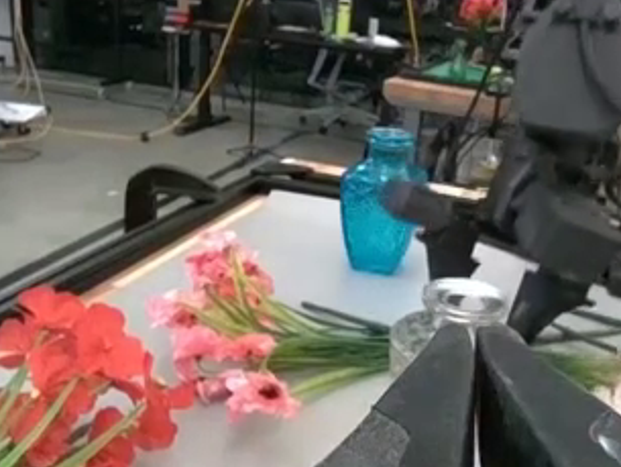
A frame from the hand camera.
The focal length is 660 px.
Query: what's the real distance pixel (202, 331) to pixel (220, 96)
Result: 4521 mm
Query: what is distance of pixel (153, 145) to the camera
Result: 4352 mm
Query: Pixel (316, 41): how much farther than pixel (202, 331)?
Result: 4072 mm
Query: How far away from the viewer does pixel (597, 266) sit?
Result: 349 mm
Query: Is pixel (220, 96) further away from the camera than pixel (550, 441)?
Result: yes
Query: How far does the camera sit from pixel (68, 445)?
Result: 312 mm
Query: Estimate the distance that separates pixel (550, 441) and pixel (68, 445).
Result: 289 mm
